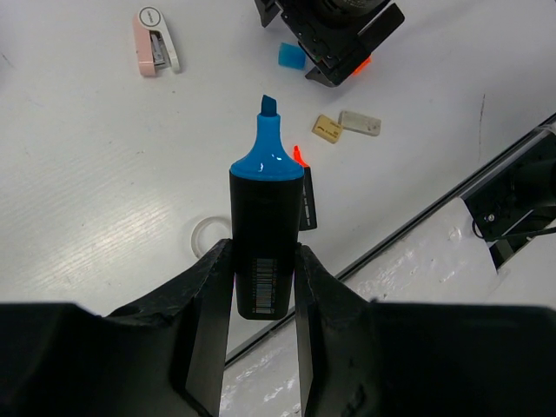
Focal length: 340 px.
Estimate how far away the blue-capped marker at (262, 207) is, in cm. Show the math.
Physical size ≈ 2.7 cm
Edges: (231, 207), (301, 207)
Size in the image = 301 − 231 = 70 px
Distance from the camera = focal length × physical size ÷ size in the image = 340 × 2.7 ÷ 70 = 13.1 cm
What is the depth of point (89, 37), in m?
0.358
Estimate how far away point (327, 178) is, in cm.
42.1
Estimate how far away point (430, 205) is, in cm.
45.8
